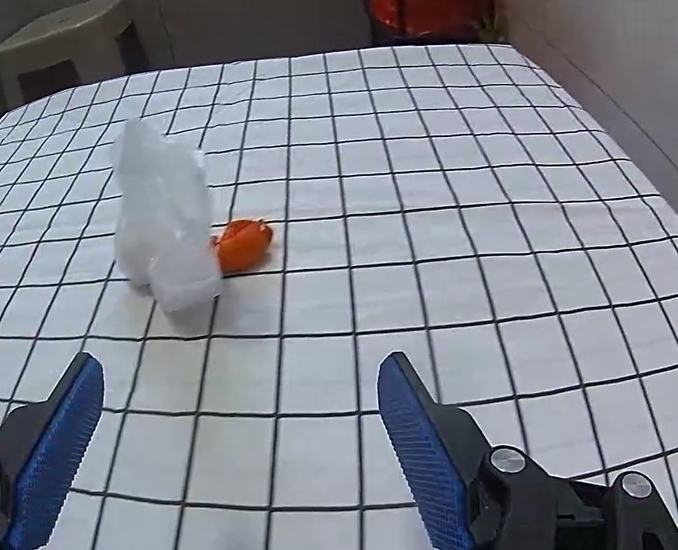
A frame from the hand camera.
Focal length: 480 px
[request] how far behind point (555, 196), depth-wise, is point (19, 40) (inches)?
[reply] 17.3 inches
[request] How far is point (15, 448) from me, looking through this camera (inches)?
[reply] 2.7 inches
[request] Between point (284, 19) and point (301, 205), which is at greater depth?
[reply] Point (284, 19)
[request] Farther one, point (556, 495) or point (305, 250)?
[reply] Point (305, 250)
